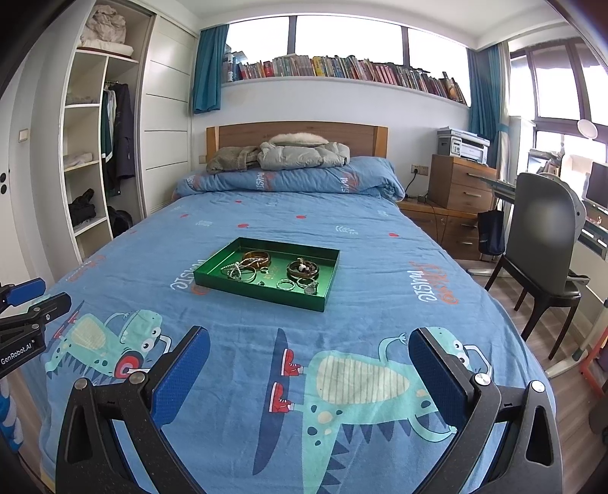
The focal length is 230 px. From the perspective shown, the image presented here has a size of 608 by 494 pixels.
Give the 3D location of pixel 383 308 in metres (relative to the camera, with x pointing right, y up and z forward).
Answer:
(0.147, -0.098, 0.446)

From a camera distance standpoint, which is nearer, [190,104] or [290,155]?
[290,155]

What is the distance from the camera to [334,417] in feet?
0.818

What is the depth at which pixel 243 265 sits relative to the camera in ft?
1.829

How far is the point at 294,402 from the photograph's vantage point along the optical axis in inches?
10.63

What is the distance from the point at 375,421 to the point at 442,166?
6.413 feet

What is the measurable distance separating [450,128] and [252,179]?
5.213ft

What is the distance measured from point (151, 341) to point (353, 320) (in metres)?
0.379

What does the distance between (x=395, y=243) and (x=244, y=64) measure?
208.2cm

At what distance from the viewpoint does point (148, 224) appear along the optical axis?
0.920 m

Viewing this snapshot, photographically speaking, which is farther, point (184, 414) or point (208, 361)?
point (208, 361)

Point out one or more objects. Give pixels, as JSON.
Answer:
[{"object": "chair", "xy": [543, 243]}, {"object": "beaded chain", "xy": [234, 271]}]

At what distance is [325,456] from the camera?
202 mm

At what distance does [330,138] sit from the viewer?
5.695 ft

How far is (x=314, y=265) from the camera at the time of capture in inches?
22.45

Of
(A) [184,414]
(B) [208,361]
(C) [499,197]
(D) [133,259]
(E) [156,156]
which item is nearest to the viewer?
(A) [184,414]

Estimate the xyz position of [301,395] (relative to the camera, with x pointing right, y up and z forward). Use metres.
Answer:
(-0.011, -0.185, 0.281)

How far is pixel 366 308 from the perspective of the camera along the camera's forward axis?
0.448m
